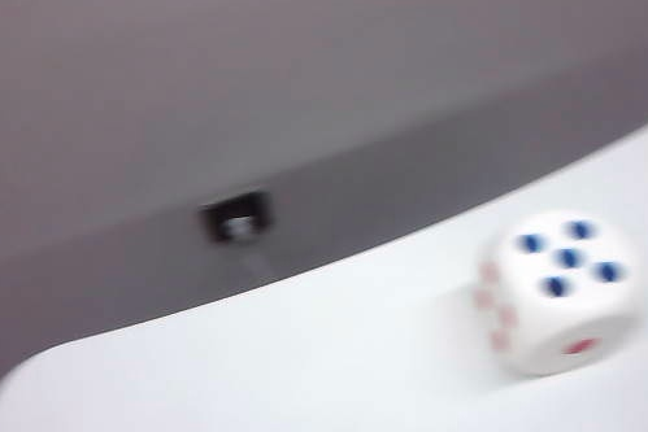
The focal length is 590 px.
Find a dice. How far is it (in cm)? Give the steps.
Location: (557, 293)
Edge pixels: (488, 316), (638, 260)
Size in pixels = √((638 - 488)² + (316 - 260)²) = 160 px
Actual size ≈ 10.5 cm
Distance from the camera = focal length × actual size / size in pixels = 590 × 10.5 / 160 = 38.7 cm
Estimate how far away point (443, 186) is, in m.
1.043
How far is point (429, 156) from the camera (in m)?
0.968
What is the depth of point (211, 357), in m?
0.417
